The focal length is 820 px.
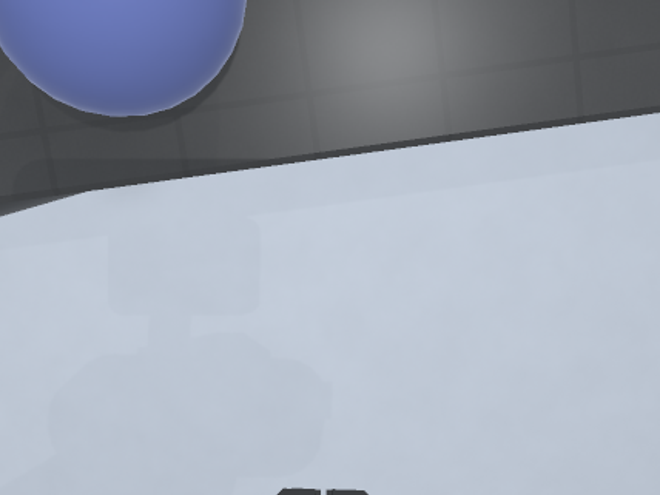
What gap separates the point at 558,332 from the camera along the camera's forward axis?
107.4 cm

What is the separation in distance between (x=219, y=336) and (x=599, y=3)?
90.3 centimetres

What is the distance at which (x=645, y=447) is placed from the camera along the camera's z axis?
1099 millimetres

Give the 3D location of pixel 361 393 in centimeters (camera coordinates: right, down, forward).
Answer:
(4.2, 19.6, 108.4)

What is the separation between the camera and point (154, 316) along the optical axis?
3.495 ft

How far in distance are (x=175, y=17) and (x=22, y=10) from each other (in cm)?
2.9

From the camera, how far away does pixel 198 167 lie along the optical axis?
0.711ft

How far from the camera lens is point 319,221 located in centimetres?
104.9

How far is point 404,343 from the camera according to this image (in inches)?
42.28

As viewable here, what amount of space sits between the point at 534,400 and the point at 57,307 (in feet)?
2.100

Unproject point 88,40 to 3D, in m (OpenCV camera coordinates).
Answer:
(-0.047, -0.040, 0.160)

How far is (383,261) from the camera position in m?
1.057

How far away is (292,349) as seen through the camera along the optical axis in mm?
1074

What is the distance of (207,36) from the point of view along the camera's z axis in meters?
0.170

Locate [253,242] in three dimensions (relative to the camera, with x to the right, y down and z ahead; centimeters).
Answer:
(-9.8, -0.5, 105.2)
